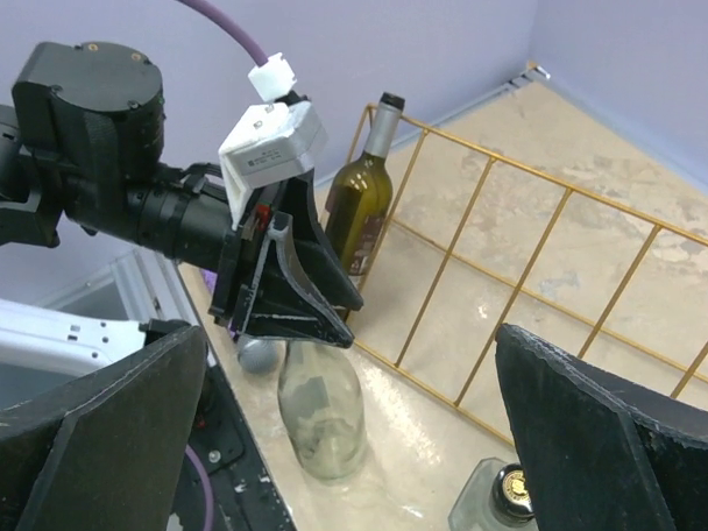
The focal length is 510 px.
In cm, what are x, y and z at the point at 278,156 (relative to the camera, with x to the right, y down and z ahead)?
(-3.9, -5.6, 26.3)

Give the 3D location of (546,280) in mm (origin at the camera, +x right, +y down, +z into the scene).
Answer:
(257, 20, 675)

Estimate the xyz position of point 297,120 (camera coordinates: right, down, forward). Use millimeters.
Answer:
(-29, -74, 259)

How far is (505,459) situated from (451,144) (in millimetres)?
508

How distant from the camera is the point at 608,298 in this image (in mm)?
646

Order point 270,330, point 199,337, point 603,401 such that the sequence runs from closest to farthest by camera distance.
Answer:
point 603,401, point 199,337, point 270,330

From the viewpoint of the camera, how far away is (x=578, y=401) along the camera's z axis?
3.78 inches

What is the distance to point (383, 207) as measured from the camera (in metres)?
0.589

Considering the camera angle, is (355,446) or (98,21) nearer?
(355,446)

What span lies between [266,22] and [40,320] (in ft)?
1.482

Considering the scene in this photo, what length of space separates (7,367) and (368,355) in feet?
1.694

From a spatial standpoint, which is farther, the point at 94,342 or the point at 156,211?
the point at 94,342

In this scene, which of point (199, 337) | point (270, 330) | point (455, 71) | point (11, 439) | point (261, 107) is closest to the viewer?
point (11, 439)

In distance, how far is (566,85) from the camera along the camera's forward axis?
0.892 meters

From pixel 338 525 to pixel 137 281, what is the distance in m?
0.467

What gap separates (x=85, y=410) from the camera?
8.5cm

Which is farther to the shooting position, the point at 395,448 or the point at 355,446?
the point at 395,448

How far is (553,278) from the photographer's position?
67.3 cm

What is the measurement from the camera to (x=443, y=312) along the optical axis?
66.9cm

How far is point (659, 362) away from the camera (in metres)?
0.590

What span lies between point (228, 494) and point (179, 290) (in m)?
0.310

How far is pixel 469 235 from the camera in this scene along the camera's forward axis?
734mm

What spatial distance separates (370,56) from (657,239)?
48.9cm
